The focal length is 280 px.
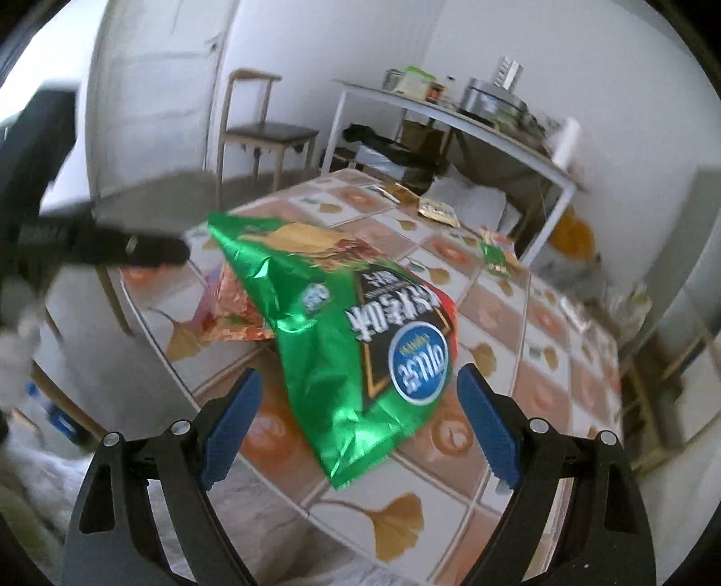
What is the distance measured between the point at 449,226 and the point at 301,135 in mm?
1035

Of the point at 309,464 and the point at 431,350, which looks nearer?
the point at 309,464

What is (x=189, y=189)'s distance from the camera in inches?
55.45

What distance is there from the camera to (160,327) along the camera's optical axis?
0.188m

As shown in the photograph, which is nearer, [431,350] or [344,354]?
[344,354]

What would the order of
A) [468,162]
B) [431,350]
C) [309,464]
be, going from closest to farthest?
[309,464], [431,350], [468,162]

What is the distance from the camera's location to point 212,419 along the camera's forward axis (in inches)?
2.77

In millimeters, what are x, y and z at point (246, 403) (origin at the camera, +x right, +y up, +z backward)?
(-40, -38, -89)

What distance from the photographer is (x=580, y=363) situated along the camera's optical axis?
33.2cm

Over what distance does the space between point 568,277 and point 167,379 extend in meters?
1.779

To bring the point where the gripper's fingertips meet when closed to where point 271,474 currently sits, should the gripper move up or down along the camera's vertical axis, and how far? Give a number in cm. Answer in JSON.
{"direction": "down", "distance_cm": 7.4}

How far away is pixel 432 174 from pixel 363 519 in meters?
1.557

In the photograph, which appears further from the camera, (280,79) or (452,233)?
(280,79)

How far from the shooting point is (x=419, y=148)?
1.680 metres

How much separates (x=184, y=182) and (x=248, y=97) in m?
0.696

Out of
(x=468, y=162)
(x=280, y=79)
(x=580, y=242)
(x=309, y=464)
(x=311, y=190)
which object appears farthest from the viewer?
(x=468, y=162)

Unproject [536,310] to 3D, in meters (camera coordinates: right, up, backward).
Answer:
(0.306, -0.020, -0.403)

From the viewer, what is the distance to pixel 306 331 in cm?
16.4

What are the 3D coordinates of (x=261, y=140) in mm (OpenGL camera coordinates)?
(-420, 691, -1020)

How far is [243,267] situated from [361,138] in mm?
1407

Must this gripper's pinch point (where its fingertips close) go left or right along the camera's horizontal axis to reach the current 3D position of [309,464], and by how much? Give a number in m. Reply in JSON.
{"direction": "left", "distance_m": 0.032}

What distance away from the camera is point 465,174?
1.774 meters

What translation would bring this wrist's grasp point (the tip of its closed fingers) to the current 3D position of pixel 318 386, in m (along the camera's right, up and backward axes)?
(-0.024, -0.017, -0.032)

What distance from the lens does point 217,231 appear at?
0.181 m

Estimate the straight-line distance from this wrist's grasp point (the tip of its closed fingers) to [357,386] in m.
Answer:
0.037

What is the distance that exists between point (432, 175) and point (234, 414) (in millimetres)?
1565

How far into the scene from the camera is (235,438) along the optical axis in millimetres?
76
